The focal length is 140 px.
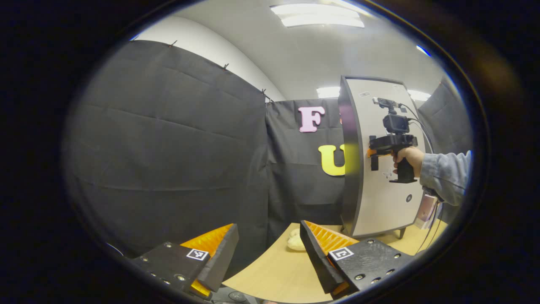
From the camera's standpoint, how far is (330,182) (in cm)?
89.7

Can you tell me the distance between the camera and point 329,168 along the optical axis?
0.950 m

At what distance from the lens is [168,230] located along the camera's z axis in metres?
0.376

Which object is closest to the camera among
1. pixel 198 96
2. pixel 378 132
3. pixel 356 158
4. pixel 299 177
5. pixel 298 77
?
pixel 378 132

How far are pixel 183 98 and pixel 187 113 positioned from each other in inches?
4.02

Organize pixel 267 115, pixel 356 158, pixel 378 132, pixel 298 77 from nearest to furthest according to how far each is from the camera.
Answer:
pixel 378 132, pixel 356 158, pixel 267 115, pixel 298 77

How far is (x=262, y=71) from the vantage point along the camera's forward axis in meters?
1.948

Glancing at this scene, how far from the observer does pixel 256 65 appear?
1.774m

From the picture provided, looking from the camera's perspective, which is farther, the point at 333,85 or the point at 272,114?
the point at 333,85

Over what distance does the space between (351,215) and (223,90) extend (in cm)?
106.7

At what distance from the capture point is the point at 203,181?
1.992 feet

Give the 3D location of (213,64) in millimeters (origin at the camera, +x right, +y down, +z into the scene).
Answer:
(-395, -716, 696)

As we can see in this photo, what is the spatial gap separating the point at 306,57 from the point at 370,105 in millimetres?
1888

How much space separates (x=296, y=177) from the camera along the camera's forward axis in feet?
3.185

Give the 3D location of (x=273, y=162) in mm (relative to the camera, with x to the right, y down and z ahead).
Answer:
(32, 81, 1048)

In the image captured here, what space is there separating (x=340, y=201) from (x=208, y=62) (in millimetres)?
1457

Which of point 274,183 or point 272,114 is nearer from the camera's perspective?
point 274,183

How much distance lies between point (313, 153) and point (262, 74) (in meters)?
1.817

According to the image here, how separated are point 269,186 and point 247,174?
0.756 ft

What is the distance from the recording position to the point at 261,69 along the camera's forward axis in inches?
75.29

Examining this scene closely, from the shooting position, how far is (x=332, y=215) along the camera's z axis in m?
0.816

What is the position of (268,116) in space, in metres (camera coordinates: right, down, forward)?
(-0.001, -0.388, 1.194)

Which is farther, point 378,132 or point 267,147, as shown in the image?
point 267,147
